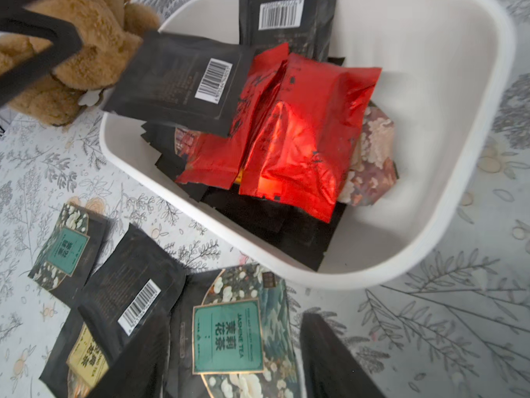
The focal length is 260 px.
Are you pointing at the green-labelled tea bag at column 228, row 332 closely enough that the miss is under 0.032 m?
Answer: no
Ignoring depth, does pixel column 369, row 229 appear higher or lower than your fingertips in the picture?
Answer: higher
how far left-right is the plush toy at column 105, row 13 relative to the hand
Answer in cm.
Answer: 14.2 left
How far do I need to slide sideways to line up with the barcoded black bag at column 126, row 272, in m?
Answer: 0.091 left
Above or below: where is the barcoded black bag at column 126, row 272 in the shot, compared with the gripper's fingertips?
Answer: above
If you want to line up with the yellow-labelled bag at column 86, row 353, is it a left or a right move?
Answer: left
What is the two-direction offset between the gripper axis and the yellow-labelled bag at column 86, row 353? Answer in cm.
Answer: 11.6 left, 11.8 down
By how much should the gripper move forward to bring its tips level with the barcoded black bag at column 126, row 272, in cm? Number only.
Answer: 10.0
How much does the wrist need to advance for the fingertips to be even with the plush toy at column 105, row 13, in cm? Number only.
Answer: 26.5
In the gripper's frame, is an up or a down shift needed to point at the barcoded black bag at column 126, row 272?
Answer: down
